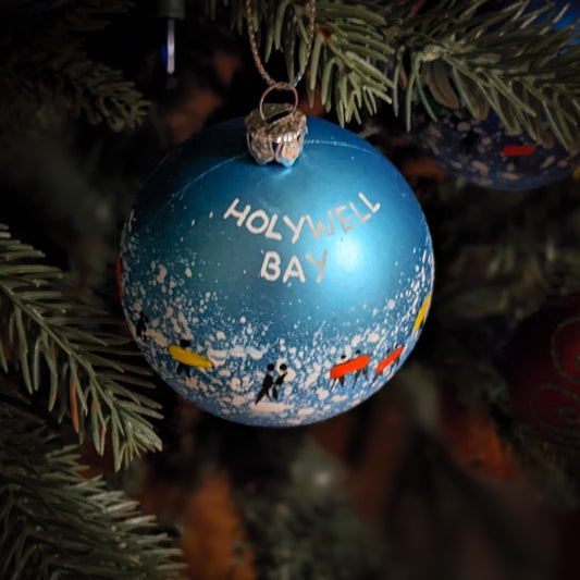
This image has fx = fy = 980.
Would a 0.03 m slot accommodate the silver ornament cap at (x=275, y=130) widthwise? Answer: Yes
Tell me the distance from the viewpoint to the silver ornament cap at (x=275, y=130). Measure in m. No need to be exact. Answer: 0.24 m
